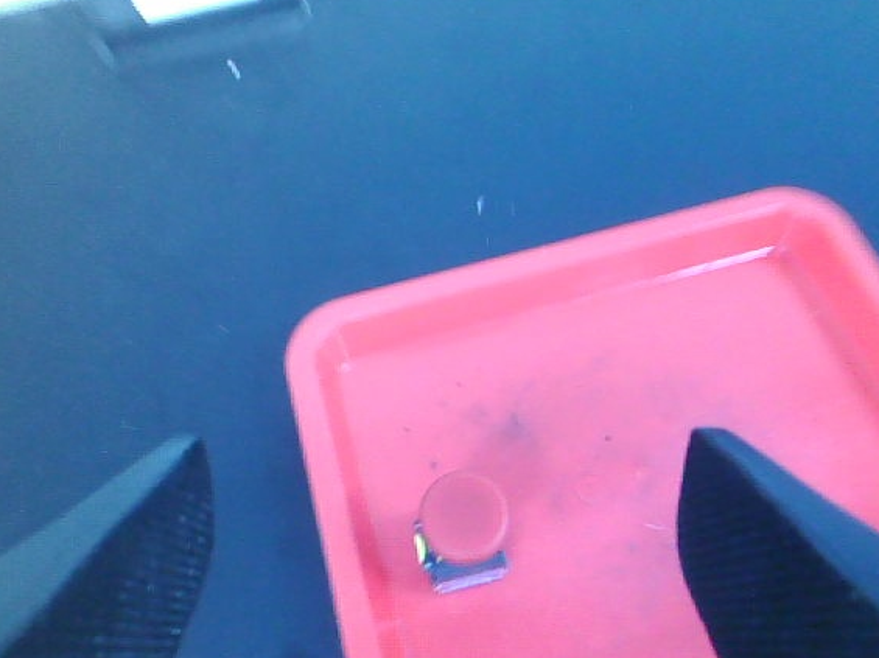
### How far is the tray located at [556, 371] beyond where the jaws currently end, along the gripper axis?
29.0 cm

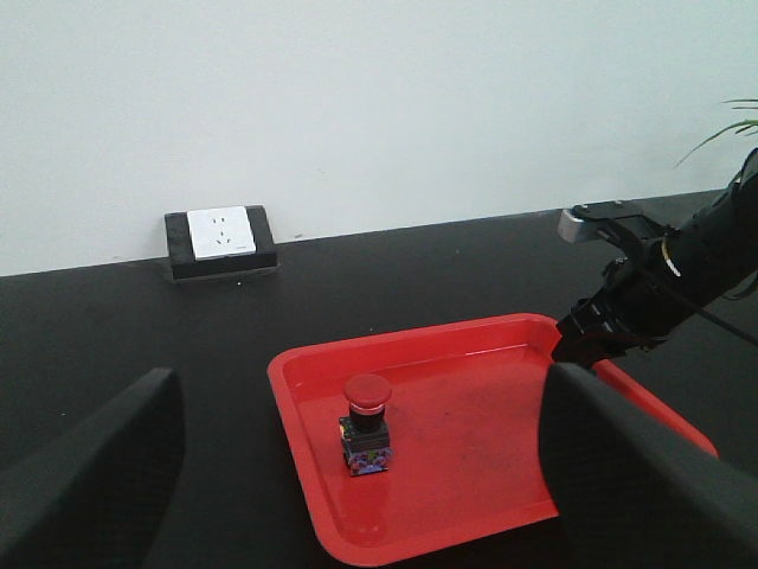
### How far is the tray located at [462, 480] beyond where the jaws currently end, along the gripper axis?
27.6 cm

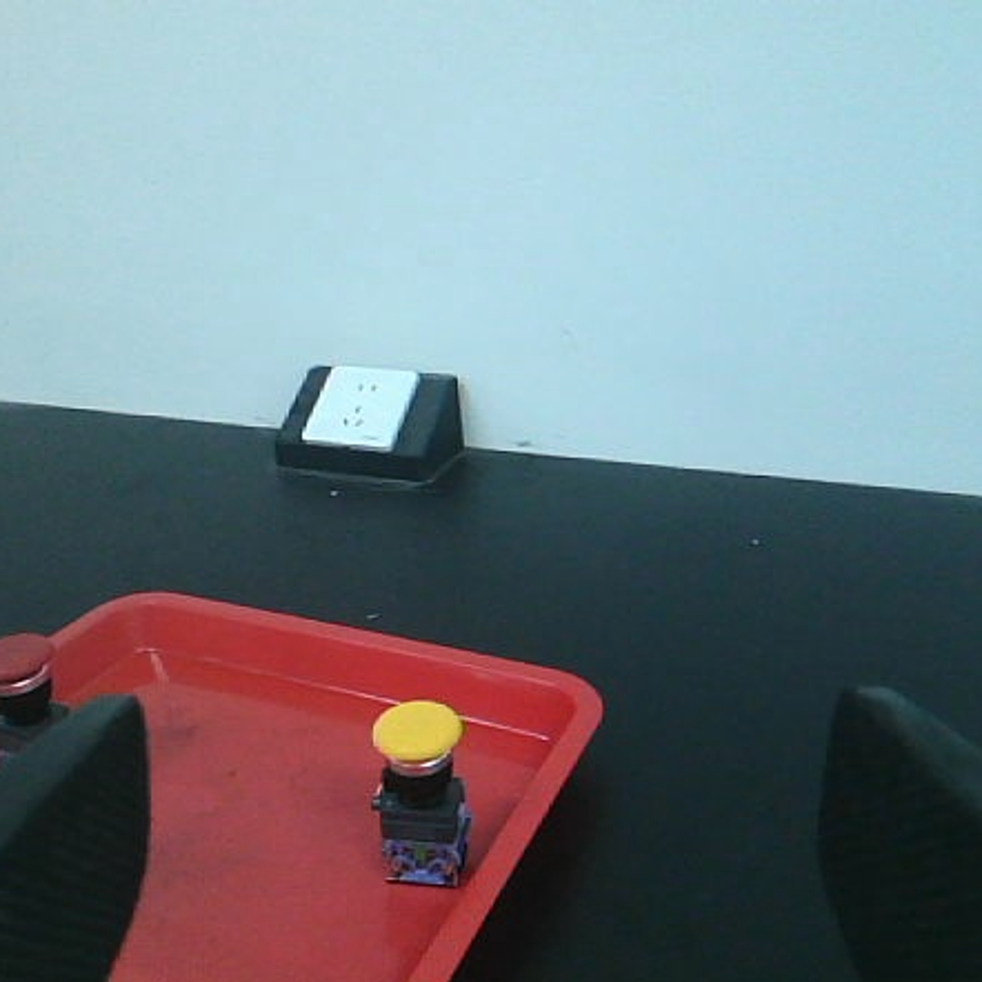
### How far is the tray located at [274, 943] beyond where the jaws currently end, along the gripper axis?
26.7 cm

